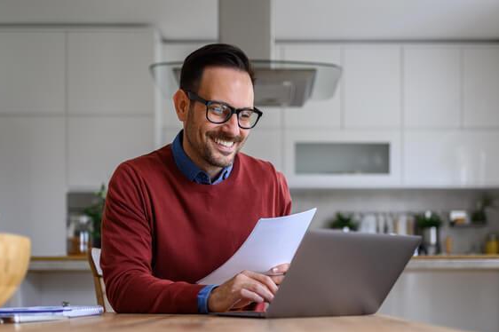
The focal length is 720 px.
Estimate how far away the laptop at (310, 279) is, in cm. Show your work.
Opposite edges: (220, 315), (419, 237)
True size ≈ 34.8 cm
Apparent size = √((419 − 220)² + (315 − 237)²) = 214 px
Depth = focal length × true size / apparent size = 720 × 34.8 / 214 = 117.1 cm
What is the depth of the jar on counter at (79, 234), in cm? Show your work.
Opposite edges: (78, 213), (78, 255)
True size ≈ 28.9 cm
Apparent size = 255 − 213 = 42 px
Depth = focal length × true size / apparent size = 720 × 28.9 / 42 = 495.4 cm
